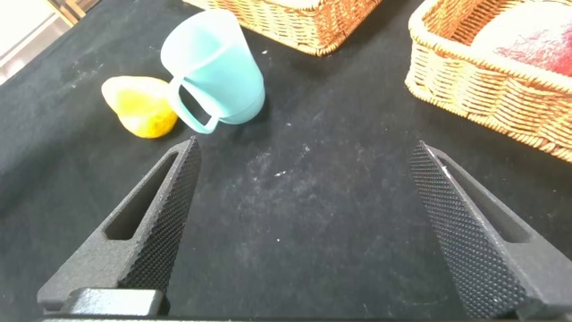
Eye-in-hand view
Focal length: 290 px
the mug span across	8.5 cm
the mug vs the fruit at x=134, y=93 nearer camera	the mug
